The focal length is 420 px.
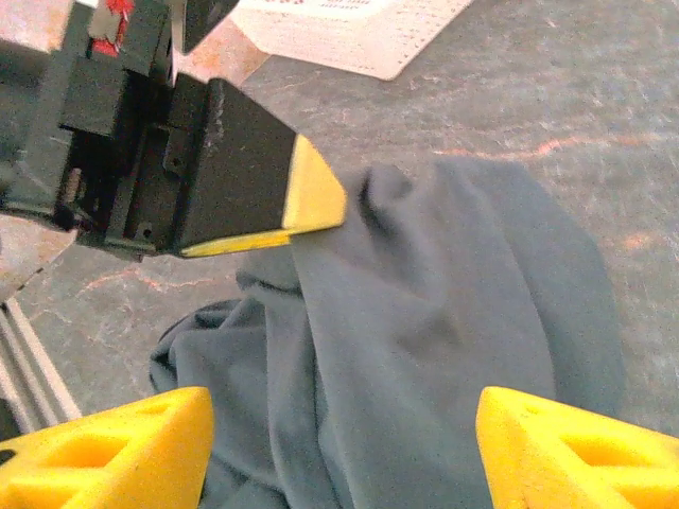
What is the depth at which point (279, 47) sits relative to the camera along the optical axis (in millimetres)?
579

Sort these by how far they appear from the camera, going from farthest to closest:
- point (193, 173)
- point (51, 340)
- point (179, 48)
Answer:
point (51, 340), point (179, 48), point (193, 173)

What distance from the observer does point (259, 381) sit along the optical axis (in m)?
0.284

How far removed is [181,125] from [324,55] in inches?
17.09

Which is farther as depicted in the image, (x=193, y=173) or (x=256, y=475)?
(x=256, y=475)

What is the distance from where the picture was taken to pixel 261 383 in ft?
0.925

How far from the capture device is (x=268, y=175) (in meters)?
0.145

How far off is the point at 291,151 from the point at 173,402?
0.096m

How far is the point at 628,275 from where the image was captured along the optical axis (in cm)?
27.4

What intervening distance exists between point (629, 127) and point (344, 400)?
33.7 centimetres

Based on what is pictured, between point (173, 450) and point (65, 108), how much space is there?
8.6 centimetres

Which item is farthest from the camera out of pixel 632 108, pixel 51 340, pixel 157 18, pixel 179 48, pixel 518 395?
pixel 51 340

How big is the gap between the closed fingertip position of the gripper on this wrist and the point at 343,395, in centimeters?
6.9

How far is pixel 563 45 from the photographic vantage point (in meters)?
0.424

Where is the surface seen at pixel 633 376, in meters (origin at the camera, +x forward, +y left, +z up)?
(0.241, -0.170, -0.074)

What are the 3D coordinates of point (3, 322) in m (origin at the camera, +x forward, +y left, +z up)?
(0.484, 0.401, -0.085)

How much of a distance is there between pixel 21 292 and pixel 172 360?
33.7 centimetres

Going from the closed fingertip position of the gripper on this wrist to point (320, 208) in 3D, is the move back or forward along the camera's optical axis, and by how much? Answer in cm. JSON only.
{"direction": "forward", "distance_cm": 6.7}

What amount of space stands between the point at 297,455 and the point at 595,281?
202mm

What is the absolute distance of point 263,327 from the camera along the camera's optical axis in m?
0.311

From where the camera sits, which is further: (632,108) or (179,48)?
(632,108)

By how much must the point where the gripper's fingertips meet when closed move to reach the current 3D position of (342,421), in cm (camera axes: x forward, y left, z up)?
(6.5, 0.1, -3.0)

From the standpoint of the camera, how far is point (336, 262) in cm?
17.2

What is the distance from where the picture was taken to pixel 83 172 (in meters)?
0.112

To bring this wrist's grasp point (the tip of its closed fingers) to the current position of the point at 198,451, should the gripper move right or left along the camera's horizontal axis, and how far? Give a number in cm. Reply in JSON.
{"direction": "left", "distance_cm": 3.1}

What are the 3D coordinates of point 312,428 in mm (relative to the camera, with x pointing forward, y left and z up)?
(223, 17, -96)

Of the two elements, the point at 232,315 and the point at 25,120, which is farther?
the point at 232,315
